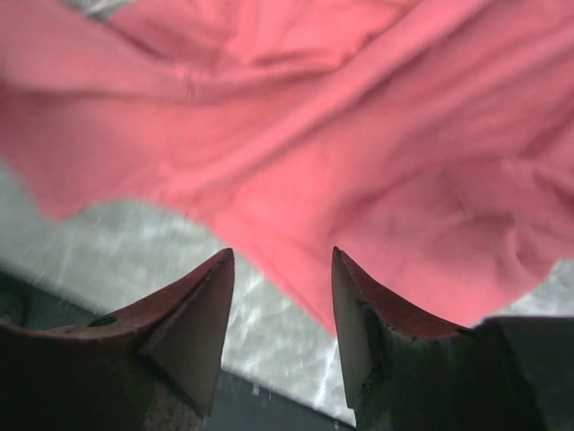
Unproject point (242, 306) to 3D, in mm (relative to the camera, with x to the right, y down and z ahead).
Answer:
(-41, 73, 276)

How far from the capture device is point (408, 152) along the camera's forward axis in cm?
21.7

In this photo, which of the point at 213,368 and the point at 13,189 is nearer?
the point at 213,368

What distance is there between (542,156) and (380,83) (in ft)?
0.348

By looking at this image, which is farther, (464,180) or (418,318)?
(464,180)

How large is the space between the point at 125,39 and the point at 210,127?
2.83 inches

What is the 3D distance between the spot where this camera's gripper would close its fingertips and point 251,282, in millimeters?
125

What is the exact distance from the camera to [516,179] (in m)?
0.215

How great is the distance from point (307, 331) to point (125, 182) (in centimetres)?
17.6

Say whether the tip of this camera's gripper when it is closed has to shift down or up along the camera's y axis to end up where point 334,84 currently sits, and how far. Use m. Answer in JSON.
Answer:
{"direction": "up", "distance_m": 0.083}

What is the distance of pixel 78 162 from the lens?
0.813ft

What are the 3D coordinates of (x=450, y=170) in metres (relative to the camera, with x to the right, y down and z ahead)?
(0.097, -0.027, 0.218)

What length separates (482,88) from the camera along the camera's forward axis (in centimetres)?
19.9

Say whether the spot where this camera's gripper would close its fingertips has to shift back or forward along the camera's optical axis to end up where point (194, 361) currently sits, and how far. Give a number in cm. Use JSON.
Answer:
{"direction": "back", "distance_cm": 5.9}

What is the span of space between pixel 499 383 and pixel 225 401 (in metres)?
0.331

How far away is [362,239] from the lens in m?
0.242

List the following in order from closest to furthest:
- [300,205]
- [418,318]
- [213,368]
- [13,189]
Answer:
[418,318], [213,368], [300,205], [13,189]

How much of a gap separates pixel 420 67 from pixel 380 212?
90 millimetres

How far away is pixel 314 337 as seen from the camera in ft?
0.914

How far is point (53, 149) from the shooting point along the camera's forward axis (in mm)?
246

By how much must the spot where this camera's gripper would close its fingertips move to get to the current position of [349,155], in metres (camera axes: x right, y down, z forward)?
(0.040, -0.055, 0.073)

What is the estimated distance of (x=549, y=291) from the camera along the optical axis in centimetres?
24.0

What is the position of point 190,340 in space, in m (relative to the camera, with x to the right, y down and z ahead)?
(-0.026, 0.032, 0.087)

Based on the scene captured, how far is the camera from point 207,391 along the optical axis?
0.104m

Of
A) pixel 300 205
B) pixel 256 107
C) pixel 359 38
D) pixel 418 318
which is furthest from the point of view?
pixel 300 205

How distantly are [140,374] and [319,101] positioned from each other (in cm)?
15.0

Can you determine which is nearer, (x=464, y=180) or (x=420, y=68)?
(x=420, y=68)
